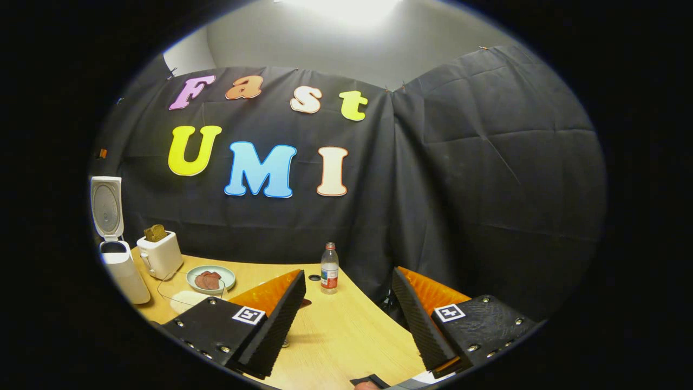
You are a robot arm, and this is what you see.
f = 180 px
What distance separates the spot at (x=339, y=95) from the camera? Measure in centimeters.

94.6

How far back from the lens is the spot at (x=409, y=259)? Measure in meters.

0.747

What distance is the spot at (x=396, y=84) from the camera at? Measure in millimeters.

1229

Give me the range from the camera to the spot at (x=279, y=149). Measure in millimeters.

809

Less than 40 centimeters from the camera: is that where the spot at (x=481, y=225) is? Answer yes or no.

No.

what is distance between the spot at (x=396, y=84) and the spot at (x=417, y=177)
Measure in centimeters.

113.5

